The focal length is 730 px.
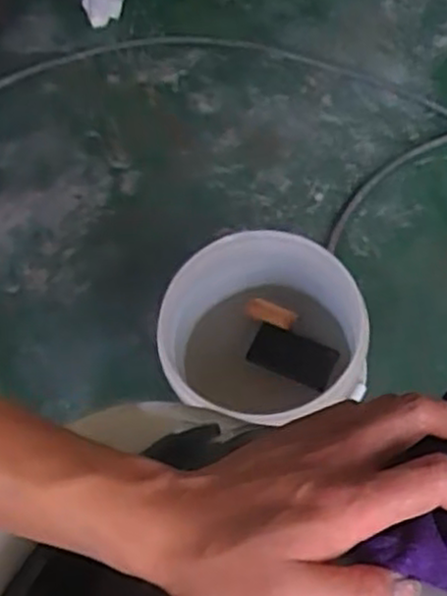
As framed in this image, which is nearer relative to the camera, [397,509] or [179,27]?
[397,509]

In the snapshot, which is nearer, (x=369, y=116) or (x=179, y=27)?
(x=369, y=116)

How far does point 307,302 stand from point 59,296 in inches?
22.29

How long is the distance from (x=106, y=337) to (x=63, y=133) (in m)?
0.512

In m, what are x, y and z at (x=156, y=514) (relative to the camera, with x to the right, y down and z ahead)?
(-0.028, 0.092, 0.312)

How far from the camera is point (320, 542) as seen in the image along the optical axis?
0.956 feet

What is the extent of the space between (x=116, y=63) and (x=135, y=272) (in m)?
0.608

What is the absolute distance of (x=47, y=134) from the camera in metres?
1.635

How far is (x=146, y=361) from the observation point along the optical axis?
1.374 m

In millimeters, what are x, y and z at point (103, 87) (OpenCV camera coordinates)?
(-275, -485, 1732)

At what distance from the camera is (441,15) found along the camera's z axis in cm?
168.4

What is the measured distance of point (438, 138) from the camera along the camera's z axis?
4.977 ft

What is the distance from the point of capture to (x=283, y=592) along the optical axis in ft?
0.935

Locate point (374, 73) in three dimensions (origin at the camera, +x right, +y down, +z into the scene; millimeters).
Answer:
(335, -498, 1618)

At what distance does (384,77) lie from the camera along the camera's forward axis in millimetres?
1608

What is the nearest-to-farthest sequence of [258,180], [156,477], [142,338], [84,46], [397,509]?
1. [397,509]
2. [156,477]
3. [142,338]
4. [258,180]
5. [84,46]

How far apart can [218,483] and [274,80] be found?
145.9 cm

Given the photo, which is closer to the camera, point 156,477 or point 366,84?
point 156,477

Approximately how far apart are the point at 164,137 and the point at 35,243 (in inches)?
14.55

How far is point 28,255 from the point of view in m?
1.494

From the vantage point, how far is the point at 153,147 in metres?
1.629

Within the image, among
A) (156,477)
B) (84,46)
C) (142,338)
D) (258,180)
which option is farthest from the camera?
(84,46)

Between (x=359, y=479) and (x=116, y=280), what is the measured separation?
1.185 meters
